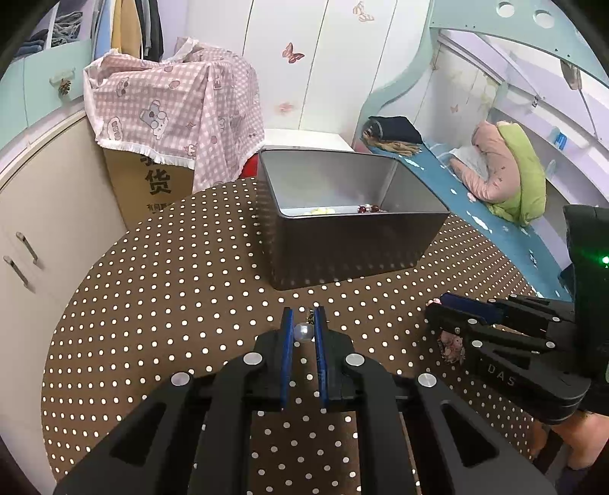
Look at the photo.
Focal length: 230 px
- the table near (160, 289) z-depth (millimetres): 154
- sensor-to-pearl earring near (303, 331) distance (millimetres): 119
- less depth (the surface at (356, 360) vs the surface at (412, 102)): surface at (356, 360)
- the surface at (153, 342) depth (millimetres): 127
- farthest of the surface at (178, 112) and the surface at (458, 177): surface at (458, 177)
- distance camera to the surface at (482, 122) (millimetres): 1034
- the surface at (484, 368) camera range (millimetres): 86
